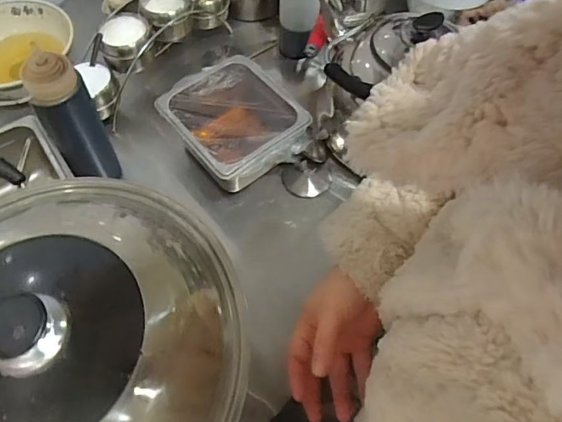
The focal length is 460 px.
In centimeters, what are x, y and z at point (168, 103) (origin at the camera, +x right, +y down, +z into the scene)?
(-16.1, -15.4, 63.5)

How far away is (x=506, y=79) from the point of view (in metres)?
0.20

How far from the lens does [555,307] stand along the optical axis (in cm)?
11.3

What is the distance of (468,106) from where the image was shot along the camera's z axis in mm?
208

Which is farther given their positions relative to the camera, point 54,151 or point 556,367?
point 54,151

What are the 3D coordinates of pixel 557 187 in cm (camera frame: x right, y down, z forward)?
(11.0, -1.0, 18.9)

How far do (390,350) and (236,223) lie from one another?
395mm

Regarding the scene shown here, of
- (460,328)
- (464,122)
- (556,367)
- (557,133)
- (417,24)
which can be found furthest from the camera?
(417,24)

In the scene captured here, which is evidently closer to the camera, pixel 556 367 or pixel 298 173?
pixel 556 367

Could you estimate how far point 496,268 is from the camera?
0.401 feet

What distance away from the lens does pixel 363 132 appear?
258mm

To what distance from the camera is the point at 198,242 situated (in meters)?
0.43

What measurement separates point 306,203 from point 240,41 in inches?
14.64

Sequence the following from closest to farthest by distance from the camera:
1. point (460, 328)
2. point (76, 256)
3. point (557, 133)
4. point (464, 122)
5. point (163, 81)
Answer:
point (557, 133), point (464, 122), point (460, 328), point (76, 256), point (163, 81)

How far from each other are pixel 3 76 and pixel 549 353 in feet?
2.88

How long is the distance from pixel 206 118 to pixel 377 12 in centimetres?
38.8

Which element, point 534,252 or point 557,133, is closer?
point 534,252

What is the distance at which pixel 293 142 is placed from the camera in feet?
2.07

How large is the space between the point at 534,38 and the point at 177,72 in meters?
0.70

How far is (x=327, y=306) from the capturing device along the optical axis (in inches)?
16.02

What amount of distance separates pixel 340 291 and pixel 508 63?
10.15 inches

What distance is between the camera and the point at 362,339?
0.45 meters

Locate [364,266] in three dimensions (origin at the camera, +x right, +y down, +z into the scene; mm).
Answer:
(71, 47, 405)
